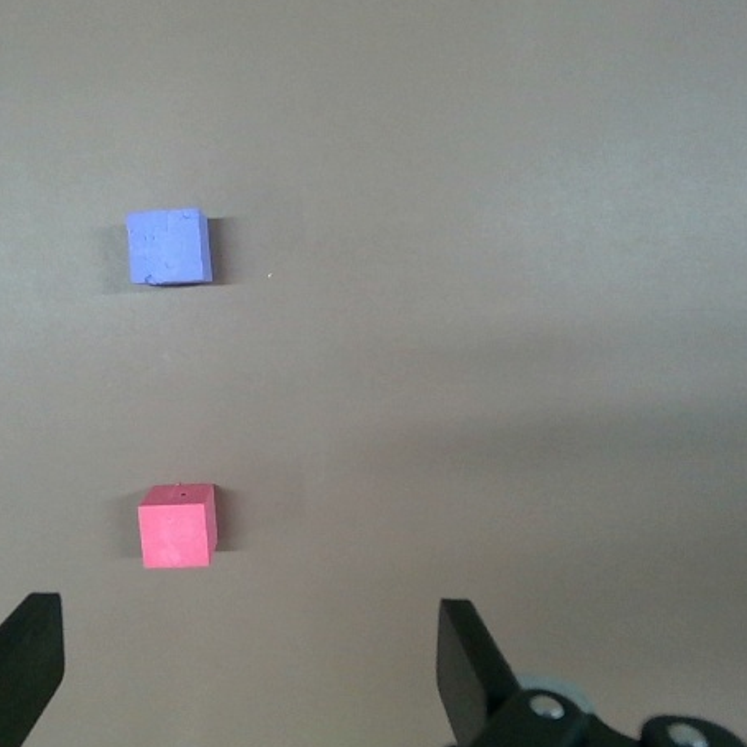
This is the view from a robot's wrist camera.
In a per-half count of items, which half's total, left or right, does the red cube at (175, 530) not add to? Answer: right
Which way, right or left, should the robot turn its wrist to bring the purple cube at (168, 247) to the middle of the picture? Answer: left
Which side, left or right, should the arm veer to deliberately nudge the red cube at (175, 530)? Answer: left
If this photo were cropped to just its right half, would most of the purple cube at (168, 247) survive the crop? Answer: no
